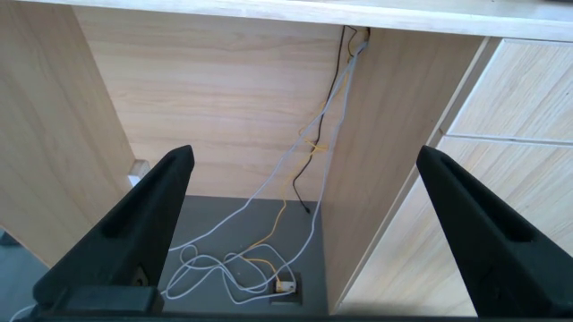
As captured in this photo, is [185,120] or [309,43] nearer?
[309,43]

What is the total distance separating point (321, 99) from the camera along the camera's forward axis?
965 millimetres

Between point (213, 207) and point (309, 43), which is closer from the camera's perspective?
point (309, 43)

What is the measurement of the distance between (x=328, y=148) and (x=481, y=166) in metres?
0.739

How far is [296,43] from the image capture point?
835mm

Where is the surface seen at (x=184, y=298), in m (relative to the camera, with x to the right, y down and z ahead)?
(-0.360, 0.468, 1.061)

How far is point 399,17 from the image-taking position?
23.0 centimetres

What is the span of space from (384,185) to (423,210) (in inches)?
4.37

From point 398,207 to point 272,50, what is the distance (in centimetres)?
56.7

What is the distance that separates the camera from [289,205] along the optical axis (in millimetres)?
1314

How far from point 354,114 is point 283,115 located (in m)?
0.268

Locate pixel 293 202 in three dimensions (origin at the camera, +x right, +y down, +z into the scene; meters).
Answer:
(0.031, 0.160, 1.321)

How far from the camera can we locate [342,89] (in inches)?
36.11

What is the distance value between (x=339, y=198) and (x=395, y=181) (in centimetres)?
43.4

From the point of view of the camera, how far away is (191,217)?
4.124 ft

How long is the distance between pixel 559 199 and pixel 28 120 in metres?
1.014

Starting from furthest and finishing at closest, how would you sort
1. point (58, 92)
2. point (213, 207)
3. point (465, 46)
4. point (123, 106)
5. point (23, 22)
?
point (213, 207) > point (123, 106) > point (58, 92) > point (23, 22) > point (465, 46)

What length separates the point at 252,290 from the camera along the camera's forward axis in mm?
1085

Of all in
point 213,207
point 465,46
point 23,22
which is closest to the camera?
point 465,46

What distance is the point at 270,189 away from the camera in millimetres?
1291

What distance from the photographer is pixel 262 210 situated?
1.292 metres

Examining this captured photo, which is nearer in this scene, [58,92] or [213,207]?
[58,92]

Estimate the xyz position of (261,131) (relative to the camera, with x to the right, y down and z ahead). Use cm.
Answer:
(-8.7, -12.4, 107.0)
